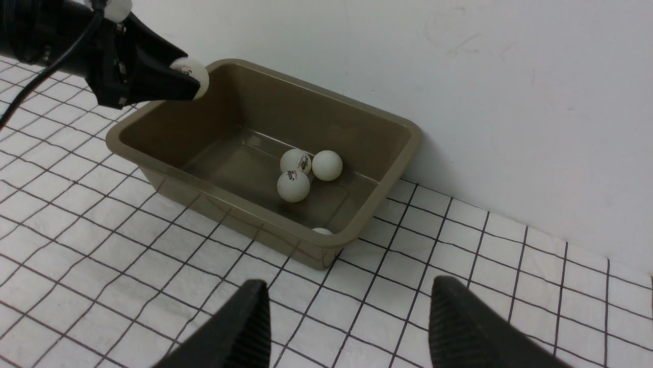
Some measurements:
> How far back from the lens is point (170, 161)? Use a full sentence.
From the viewpoint of this photo, point (170, 161) is 579 mm away.
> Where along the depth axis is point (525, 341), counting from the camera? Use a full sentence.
The range from the camera to point (525, 341) is 84 mm.
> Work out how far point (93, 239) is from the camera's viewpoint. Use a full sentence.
Point (93, 239) sits 504 mm from the camera.
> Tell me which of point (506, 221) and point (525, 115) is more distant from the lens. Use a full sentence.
Of point (506, 221) and point (525, 115), the more remote from the camera is point (506, 221).
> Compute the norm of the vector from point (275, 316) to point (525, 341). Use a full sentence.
The segment joining point (275, 316) and point (525, 341) has a length of 397 mm.
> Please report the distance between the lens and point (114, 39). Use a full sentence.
From where the picture was taken, point (114, 39) is about 381 mm away.
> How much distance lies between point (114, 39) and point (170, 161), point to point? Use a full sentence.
Measured point to point, point (114, 39) and point (170, 161) are 217 mm apart.
